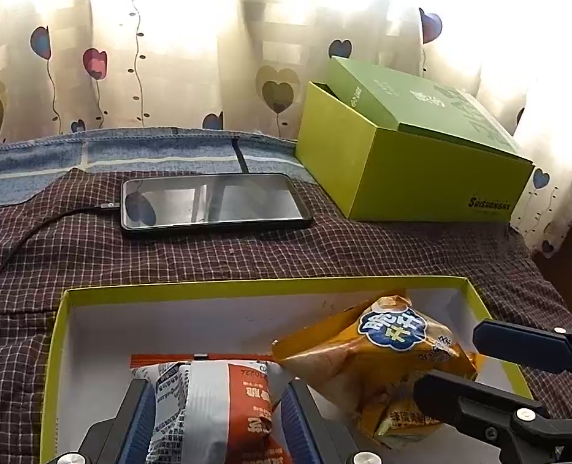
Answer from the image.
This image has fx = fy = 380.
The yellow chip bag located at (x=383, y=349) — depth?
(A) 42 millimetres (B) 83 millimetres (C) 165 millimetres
(C) 165 millimetres
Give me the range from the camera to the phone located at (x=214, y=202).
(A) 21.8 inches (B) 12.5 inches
(B) 12.5 inches
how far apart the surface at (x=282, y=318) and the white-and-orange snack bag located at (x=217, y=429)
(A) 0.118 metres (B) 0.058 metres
(A) 0.118 metres
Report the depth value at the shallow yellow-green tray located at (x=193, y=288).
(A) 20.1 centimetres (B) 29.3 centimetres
(A) 20.1 centimetres
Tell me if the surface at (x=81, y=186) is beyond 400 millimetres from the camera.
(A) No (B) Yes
(A) No
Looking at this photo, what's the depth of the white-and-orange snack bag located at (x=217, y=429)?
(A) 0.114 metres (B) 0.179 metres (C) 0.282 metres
(A) 0.114 metres
